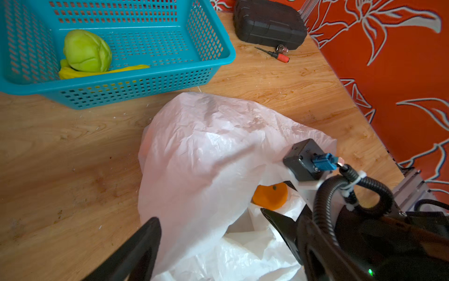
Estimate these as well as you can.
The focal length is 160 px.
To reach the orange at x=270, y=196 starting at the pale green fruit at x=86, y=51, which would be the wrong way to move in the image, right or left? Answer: Left.
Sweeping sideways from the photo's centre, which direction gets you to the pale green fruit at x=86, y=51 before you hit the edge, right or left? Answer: Left.
